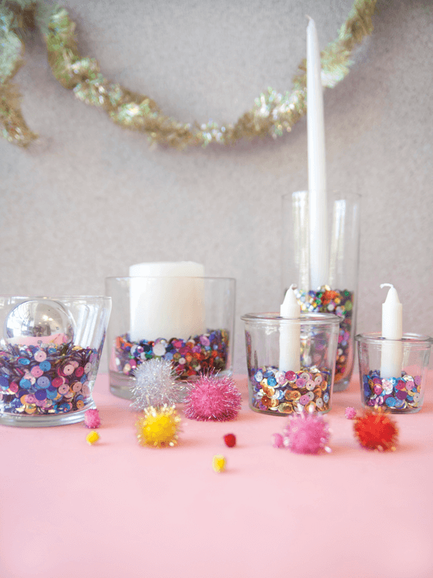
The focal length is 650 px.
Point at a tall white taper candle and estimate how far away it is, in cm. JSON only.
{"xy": [316, 163], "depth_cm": 71.8}
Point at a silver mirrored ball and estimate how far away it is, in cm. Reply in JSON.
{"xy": [38, 320], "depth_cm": 57.2}
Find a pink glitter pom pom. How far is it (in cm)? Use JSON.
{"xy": [212, 399], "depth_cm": 58.8}
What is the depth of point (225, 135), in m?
0.83
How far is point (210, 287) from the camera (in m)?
0.69
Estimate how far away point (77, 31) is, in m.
0.81
